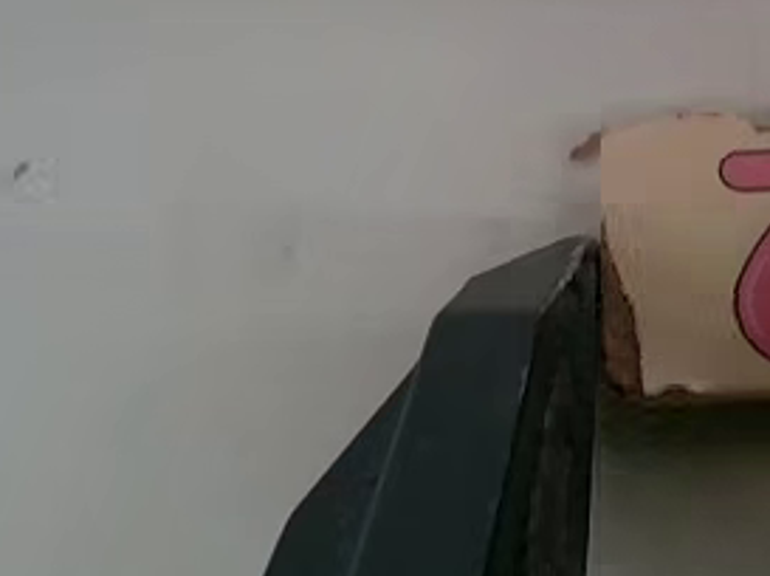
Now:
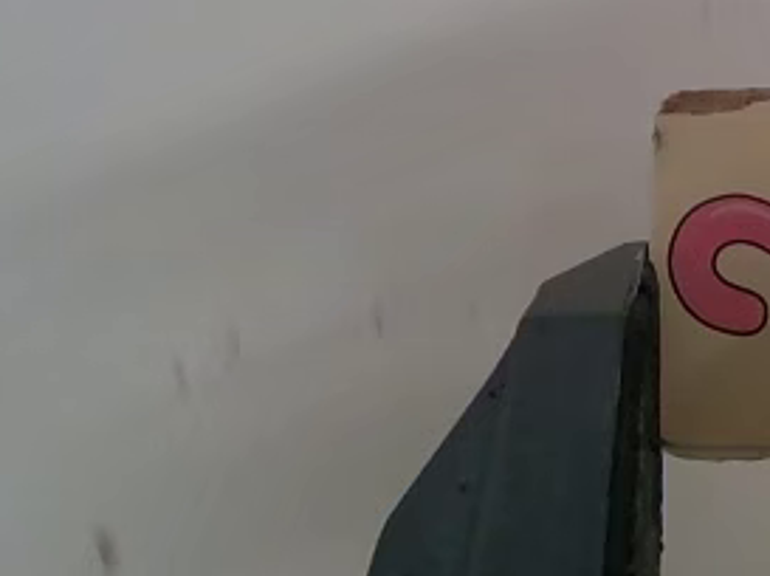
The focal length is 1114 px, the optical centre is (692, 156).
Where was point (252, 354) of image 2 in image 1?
[89, 239]
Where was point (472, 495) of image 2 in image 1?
on the gripper
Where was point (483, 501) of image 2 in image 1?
on the gripper
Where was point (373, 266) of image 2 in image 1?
[251, 182]
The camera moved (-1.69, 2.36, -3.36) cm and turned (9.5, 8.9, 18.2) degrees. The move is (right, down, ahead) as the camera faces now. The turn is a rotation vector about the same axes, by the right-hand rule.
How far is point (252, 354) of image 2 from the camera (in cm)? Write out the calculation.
In image 1: (89, 239)
Lens distortion: small
Without the rotation = (89, 239) rotated by (-9.5, -8.9, -18.2) degrees = (-90, 690)
Parallax in x = -90 - 252 = -342 px
Pixels from centre = -90 - 692 = -782 px
Depth = (focal length · move right - pixels from centre · move ahead) / parallax = (1114 · (-1.69) - (-782) · (-3.36)) / (-342) = (-1882.66 - 2627.52) / (-342) = -4510.18 / (-342) = 13.2 cm
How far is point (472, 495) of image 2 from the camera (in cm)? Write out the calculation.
In image 1: it moves with the camera, so can't triangulate
Depth ≈ 6.6 cm
